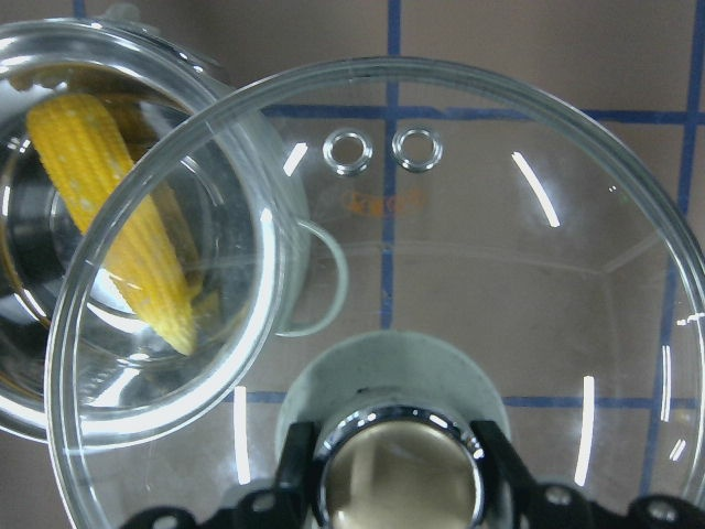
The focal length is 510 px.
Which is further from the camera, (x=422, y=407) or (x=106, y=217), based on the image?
(x=106, y=217)

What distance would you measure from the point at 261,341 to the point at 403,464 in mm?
192

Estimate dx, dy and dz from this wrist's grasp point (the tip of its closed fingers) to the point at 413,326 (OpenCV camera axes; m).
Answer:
(0.038, -0.005, 0.273)

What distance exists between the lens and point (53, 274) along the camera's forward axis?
0.385 meters

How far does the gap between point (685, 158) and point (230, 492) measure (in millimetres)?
432

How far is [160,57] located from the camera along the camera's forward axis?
10.65 inches

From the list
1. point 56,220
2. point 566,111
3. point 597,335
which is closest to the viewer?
point 566,111

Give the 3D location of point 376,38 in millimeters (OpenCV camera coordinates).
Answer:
(16, -173, 392)

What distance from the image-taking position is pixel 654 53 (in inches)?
15.34

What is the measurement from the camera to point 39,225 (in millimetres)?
378

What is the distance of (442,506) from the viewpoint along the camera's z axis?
0.124 m

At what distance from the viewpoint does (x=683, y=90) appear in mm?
394

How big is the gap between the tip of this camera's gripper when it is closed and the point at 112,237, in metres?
0.124

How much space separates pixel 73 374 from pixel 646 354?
429 millimetres

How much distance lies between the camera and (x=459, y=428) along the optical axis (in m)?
0.129

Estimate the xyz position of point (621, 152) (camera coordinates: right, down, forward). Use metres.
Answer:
(0.089, -0.037, 0.171)

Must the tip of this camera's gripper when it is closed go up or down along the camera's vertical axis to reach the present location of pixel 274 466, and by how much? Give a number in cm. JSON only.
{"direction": "down", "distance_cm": 6.9}

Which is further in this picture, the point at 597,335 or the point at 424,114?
the point at 597,335

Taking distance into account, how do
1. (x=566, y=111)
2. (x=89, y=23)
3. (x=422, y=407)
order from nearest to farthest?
(x=422, y=407)
(x=566, y=111)
(x=89, y=23)

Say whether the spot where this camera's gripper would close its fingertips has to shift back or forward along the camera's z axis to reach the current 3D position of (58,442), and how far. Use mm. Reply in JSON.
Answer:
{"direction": "forward", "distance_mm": 23}

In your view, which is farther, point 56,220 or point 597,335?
point 597,335

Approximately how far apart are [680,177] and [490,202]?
0.163 metres

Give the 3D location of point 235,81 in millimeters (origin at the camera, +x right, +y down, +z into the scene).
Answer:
(-93, -142, 397)

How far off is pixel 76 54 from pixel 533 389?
413mm

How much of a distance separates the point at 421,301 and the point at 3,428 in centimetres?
30.0

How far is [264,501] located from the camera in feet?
0.359

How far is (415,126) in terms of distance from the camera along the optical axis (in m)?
0.389
